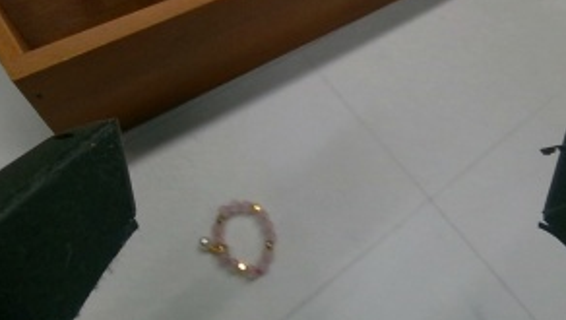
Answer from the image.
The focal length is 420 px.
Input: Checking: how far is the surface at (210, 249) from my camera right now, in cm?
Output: 15.6
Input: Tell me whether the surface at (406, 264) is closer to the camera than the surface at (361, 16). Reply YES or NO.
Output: YES
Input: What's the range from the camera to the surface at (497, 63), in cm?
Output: 21.2
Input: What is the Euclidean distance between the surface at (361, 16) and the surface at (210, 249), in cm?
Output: 13.8
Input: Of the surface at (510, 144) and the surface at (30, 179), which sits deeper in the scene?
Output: surface at (510, 144)
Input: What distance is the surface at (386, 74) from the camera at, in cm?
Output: 20.1
